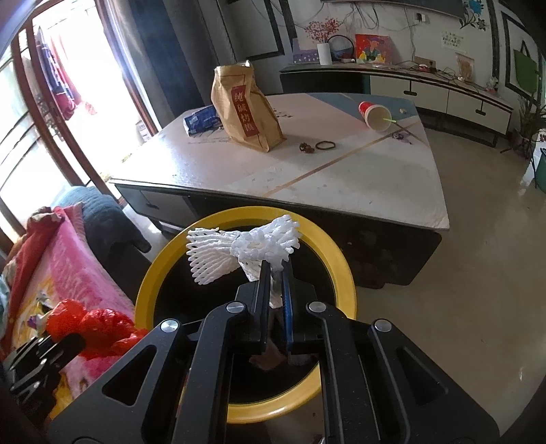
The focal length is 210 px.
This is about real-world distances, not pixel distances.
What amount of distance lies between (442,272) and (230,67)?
36.72 inches

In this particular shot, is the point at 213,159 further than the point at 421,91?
No

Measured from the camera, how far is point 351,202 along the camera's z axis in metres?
0.371

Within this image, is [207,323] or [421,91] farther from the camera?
[421,91]

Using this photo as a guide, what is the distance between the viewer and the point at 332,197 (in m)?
0.391

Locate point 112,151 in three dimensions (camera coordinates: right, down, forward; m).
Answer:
(-2.060, -0.844, 2.014)

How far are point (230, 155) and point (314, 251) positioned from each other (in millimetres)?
448

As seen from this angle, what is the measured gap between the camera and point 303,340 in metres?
0.066

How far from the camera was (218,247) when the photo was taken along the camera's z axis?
161mm

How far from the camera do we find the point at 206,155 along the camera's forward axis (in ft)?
2.076

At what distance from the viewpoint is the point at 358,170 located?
1.390 feet

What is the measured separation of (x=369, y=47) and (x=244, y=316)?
200.4 centimetres

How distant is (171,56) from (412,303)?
2.251 m

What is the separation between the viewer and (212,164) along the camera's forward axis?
585mm

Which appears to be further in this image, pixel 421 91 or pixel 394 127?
pixel 421 91

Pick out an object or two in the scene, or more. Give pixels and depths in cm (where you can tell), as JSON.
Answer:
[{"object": "knotted white foam net", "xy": [238, 249]}, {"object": "blue packet", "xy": [201, 121], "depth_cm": 79.6}, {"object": "tipped red paper cup", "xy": [373, 115], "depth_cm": 48.7}, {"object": "low table", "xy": [341, 178], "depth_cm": 42.0}, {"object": "TV cabinet", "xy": [426, 89], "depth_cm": 98.9}, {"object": "brown paper bag", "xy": [244, 109], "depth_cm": 47.0}]

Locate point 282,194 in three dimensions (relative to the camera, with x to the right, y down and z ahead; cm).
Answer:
(2.0, -4.7, 42.7)

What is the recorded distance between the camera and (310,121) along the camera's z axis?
62.6 centimetres
